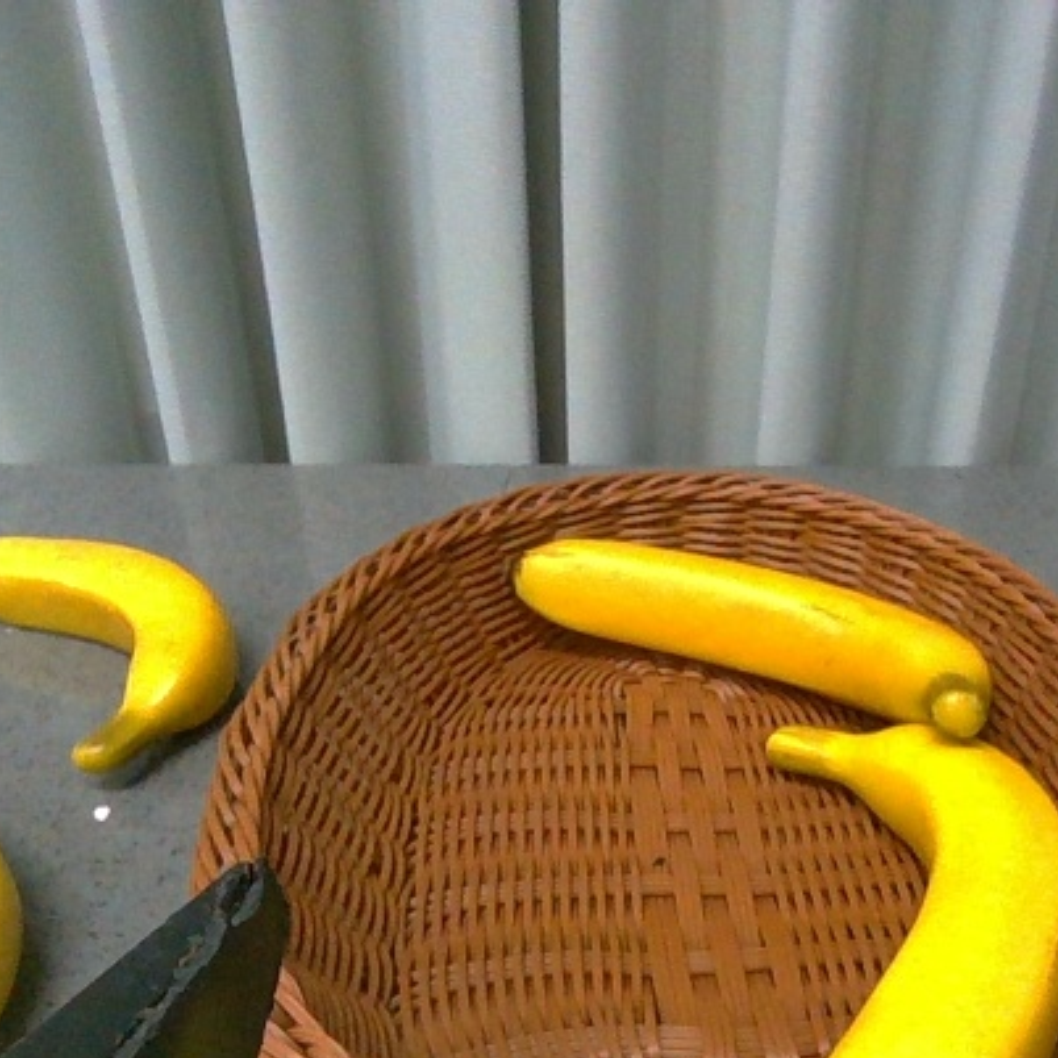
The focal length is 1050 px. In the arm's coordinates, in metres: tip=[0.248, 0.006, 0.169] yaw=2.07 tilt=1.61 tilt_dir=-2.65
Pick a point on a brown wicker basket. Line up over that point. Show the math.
Brown wicker basket: pixel (593, 935)
Going straight down, the gripper lands: below the image
Gap right in the image ≈ -0.010 m
Gap up in the image ≈ 0.146 m
Image right, in the arm's axes = (cos(yaw), sin(yaw)) = (cos(2.07), sin(2.07)) = (-0.479, 0.878)
Image up, in the arm's axes = (-sin(yaw), cos(yaw)) = (-0.878, -0.479)
Move = gap right × image right + gap up × image up = -0.010 × (-0.479, 0.878) + 0.146 × (-0.878, -0.479) = (-0.123, -0.079) m
Target = tip + move = (0.248, 0.006) + (-0.123, -0.079) = (0.125, -0.073) m
Length of the move = √((-0.123)² + (-0.079)²) = 0.146 m
Lined up already (within 0.02 m)? 0.146 ≥ 0.02, so no
